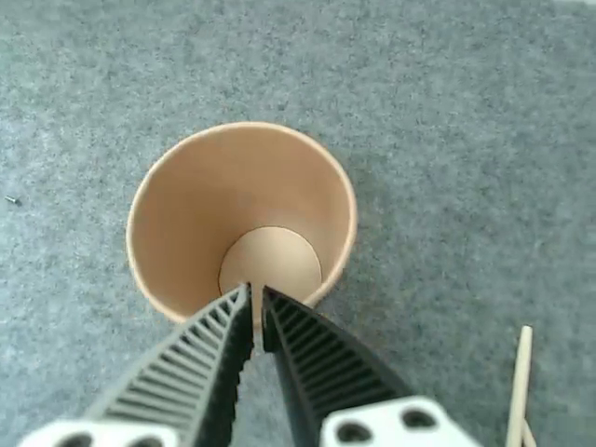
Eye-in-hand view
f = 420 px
Find the depth of pixel (x=314, y=426). No need to be exact.
It's roughly 3 inches from the lens.

how far away is pixel (x=242, y=103) from pixel (x=155, y=56)
No need to be exact.
~3 inches

Which of pixel (x=152, y=432) and pixel (x=242, y=103) is at the greater distance from the camera?
Farther: pixel (x=242, y=103)

camera to pixel (x=93, y=149) distance pls
No need to be exact.
That's 11 inches.

How far away does pixel (x=155, y=56) sit from the point where this was shot? No need to be exact.
It's roughly 12 inches from the lens.

